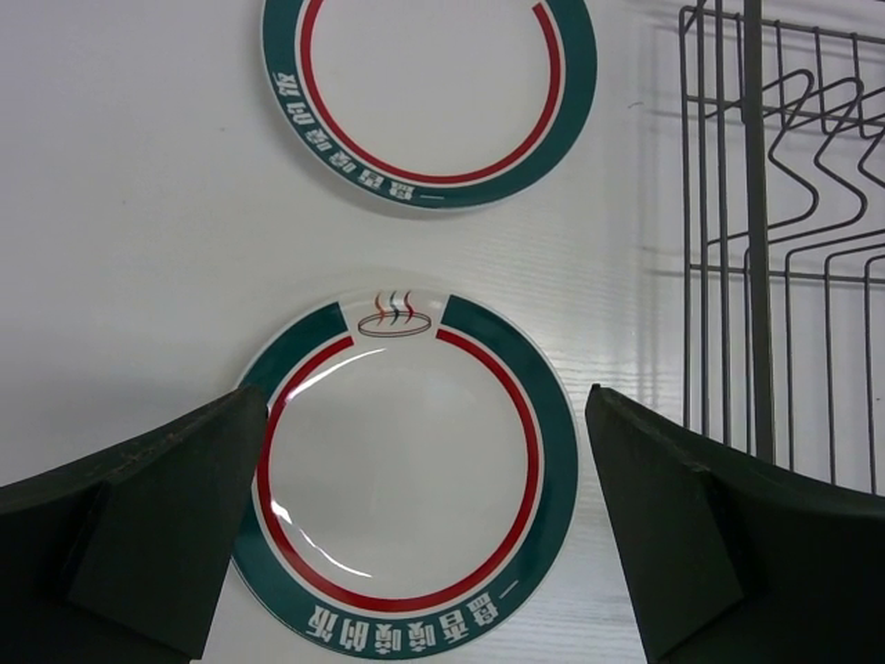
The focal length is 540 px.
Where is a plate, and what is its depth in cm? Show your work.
Pixel: (434, 103)
Edges: (280, 104), (591, 104)
Span in pixels = 591 - 280 = 311 px
Actual span: about 18.5 cm
Distance = focal length * actual span / span in pixels = 540 * 18.5 / 311 = 32.1 cm
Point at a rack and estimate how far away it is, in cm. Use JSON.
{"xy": [784, 114], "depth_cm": 36.9}
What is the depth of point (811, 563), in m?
0.06
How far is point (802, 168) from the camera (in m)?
0.37
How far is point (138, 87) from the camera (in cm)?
30.2
